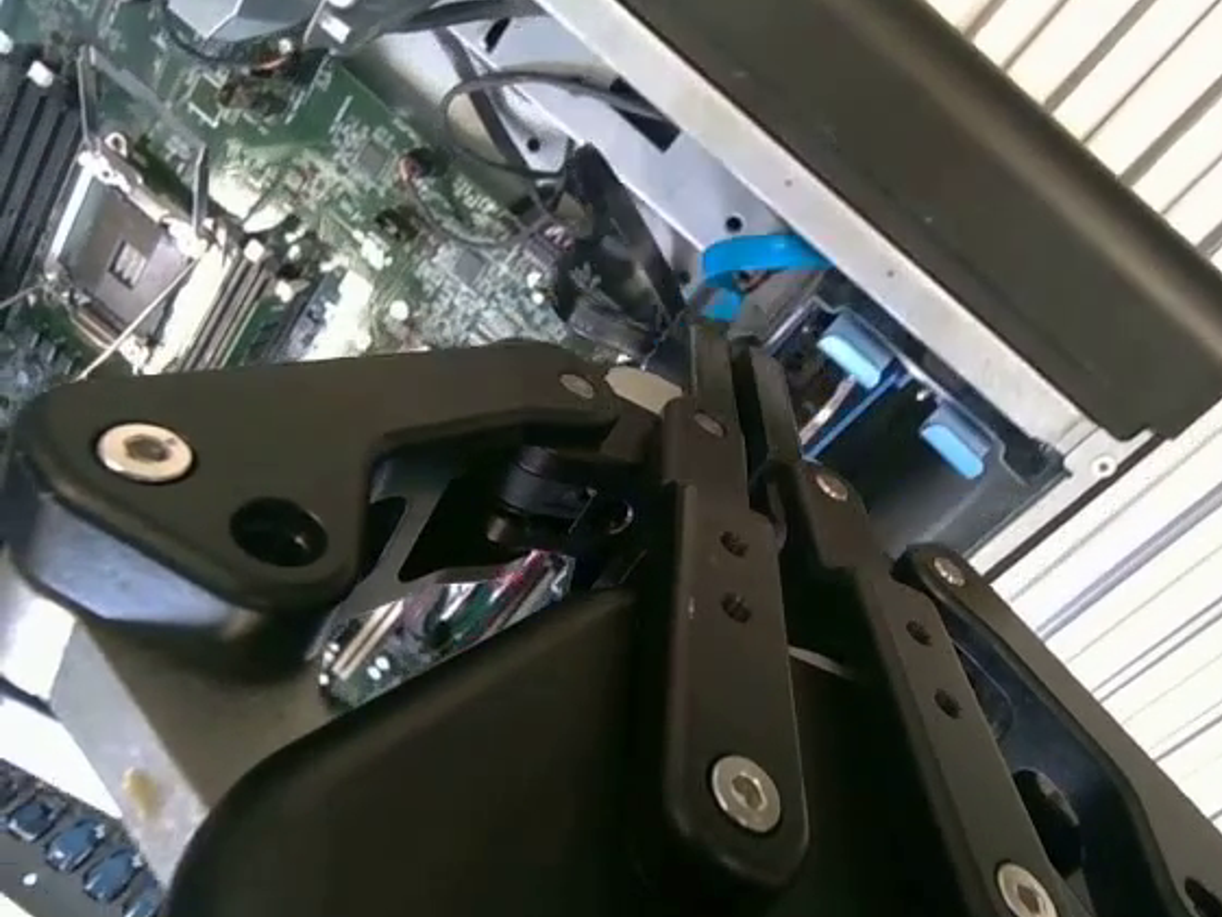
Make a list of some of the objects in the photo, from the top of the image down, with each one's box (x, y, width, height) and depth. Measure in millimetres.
black cable: [155, 0, 109, 70]; 361 mm
black cable: [436, 30, 130, 183]; 355 mm
black cable: [438, 68, 233, 56]; 257 mm
blue plastic latch: [817, 314, 76, 74]; 196 mm
blue plastic latch: [919, 405, 74, 76]; 197 mm

